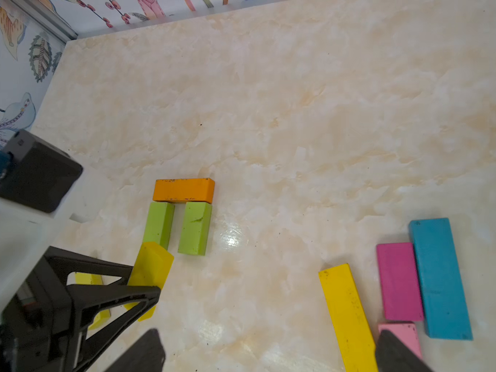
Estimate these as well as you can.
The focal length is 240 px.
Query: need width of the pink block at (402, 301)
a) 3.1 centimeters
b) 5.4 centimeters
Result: a
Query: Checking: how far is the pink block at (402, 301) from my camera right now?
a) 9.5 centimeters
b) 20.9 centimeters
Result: b
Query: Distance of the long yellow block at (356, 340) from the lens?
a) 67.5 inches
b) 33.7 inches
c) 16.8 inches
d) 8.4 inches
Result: d
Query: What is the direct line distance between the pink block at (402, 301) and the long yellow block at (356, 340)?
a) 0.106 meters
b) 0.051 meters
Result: b
